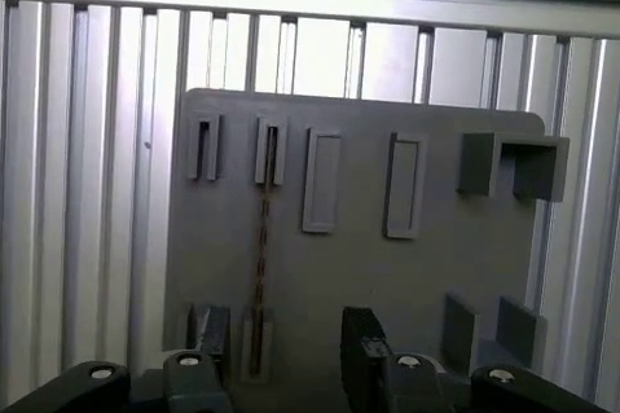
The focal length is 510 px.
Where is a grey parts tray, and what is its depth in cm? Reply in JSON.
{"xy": [405, 202], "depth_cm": 28.3}
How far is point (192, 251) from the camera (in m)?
0.29
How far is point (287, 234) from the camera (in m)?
0.29
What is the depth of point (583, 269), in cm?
30.0
